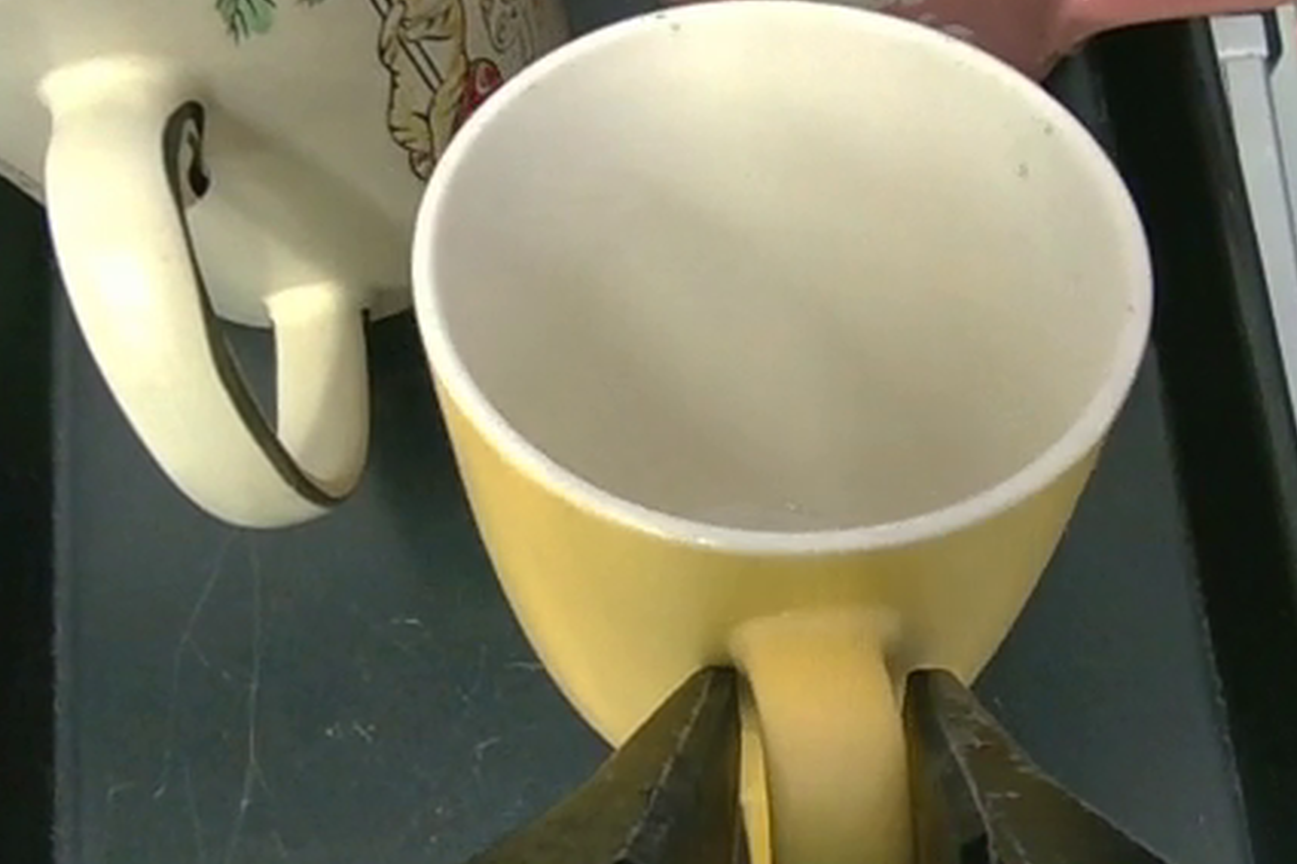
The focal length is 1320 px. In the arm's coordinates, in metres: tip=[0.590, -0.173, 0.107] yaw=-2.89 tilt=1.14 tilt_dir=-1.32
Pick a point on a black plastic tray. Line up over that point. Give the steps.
Black plastic tray: at (193, 703)
Where the gripper would land: (820, 696)
Gap right in the picture ≈ -0.118 m
Gap up in the picture ≈ 0.012 m
Picture right, in the arm's axes = (cos(yaw), sin(yaw)) = (cos(-2.89), sin(-2.89)) = (-0.969, -0.249)
Picture up, in the arm's axes = (-sin(yaw), cos(yaw)) = (0.249, -0.969)
Move = gap right * picture right + gap up * picture up = -0.118 * (-0.969, -0.249) + 0.012 * (0.249, -0.969) = (0.117, 0.018) m
Goal = tip + move = (0.590, -0.173) + (0.117, 0.018) = (0.707, -0.155) m
Length of the move = sqrt(0.117^2 + 0.018^2) = 0.118 m
Lined up to begin with (within 0.02 m)? 0.118 >= 0.02, so no
